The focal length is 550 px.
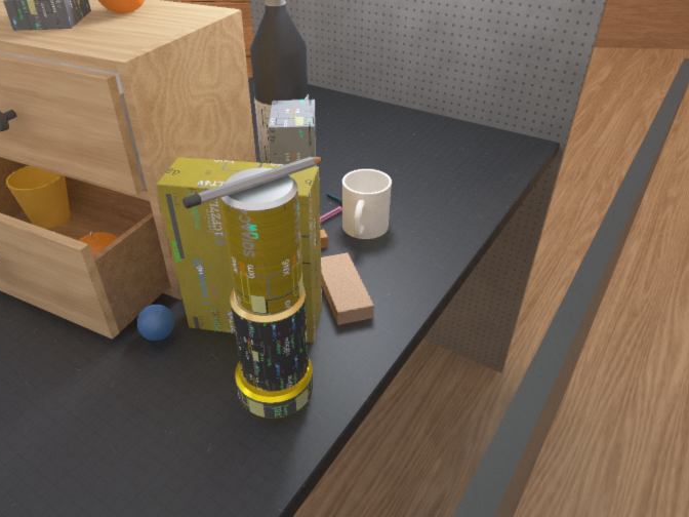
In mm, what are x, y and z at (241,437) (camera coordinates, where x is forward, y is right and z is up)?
(576, -108, -188)

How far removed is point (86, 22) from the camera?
661 mm

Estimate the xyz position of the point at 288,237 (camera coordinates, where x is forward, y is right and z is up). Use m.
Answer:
(0.469, -0.048, 0.018)

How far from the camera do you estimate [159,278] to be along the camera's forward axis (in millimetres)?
719

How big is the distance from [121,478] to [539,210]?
981mm

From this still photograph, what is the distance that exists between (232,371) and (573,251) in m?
1.606

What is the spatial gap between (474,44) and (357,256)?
0.551m

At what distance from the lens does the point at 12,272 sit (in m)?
0.681

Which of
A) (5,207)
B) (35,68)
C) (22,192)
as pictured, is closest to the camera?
(35,68)

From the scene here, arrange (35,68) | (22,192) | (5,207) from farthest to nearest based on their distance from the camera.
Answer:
(5,207) > (22,192) > (35,68)

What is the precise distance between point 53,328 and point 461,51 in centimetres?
89.4

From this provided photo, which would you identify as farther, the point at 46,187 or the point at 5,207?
the point at 5,207

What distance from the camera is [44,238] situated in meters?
0.598

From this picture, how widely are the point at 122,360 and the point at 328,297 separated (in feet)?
0.883

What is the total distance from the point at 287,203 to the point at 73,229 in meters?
0.546

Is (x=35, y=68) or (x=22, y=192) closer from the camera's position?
(x=35, y=68)

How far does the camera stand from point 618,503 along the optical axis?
124.3 centimetres

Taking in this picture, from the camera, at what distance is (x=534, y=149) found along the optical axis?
1088mm

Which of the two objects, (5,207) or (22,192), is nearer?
(22,192)

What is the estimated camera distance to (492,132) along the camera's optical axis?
114.5 cm

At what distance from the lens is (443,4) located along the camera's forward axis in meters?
1.087

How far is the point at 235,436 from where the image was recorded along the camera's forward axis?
0.576 m

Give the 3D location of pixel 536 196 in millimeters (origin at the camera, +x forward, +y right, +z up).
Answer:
(1196, 405, 131)
